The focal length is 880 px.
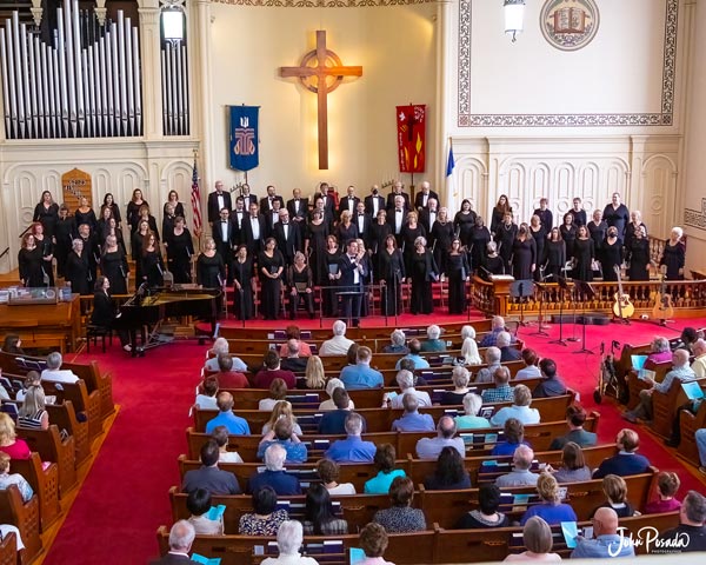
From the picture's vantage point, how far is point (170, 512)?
7.22 m

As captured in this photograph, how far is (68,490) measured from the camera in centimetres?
768

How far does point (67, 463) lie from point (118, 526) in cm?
95

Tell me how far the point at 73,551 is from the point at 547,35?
1318 cm

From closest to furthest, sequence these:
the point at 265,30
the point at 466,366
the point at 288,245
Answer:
the point at 466,366 < the point at 288,245 < the point at 265,30

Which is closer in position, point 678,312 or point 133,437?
point 133,437

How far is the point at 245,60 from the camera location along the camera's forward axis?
17.0m

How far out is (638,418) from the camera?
920 centimetres

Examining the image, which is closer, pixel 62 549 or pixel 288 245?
pixel 62 549

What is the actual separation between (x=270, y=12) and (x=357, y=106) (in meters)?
2.47

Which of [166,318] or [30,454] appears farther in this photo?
[166,318]

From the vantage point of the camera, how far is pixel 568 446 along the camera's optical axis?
5859mm

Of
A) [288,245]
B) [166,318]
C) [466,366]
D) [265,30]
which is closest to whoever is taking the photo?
[466,366]

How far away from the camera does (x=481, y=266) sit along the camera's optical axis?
14289 millimetres

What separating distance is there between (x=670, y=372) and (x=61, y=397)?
5.96 m

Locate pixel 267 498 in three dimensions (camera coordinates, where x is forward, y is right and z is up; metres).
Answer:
(5.20, -0.50, -1.27)

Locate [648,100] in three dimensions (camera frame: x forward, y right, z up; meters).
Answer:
(16.52, 5.54, 3.40)

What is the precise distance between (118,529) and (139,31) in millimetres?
11101

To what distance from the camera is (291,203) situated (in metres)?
15.4

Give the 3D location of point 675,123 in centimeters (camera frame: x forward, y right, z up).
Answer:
(1653, 605, 299)

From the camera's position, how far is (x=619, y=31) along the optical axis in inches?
646

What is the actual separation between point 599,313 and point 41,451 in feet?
28.6

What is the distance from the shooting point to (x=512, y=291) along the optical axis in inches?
471
